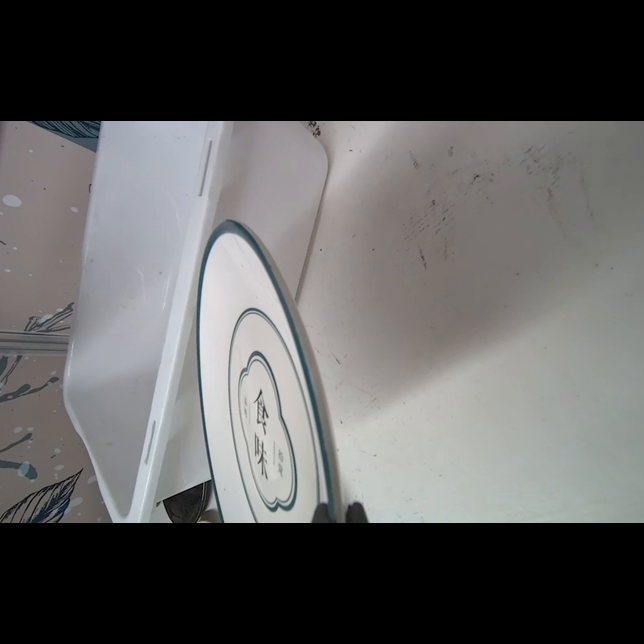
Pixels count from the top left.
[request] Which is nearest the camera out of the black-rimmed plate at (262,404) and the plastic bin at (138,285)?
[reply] The black-rimmed plate is the nearer one.
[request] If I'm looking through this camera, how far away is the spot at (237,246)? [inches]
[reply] 6 inches, roughly.
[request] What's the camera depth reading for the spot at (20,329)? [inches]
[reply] Looks like 32 inches.
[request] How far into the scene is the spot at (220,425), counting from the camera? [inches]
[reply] Somewhere near 8 inches.
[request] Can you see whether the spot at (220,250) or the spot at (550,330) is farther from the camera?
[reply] The spot at (550,330) is farther.
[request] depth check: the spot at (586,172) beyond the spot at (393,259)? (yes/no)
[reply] no
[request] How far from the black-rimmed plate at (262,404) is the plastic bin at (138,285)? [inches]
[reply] Roughly 17 inches.
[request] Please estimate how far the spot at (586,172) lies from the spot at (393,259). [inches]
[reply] approx 6 inches
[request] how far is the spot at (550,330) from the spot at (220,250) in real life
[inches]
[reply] Roughly 8 inches.
